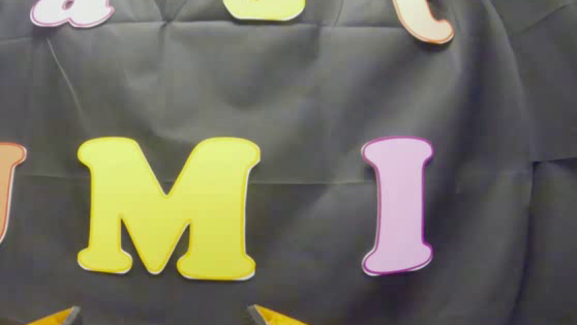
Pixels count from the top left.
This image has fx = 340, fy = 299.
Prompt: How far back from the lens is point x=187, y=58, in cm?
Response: 65.8 cm

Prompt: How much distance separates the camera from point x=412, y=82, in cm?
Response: 72.1 cm

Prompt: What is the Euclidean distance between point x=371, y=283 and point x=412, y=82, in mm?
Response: 477 mm

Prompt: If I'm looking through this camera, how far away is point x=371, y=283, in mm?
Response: 635 mm

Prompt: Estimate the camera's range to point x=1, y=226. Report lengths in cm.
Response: 51.0 cm

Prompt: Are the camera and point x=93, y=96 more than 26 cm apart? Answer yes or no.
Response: Yes

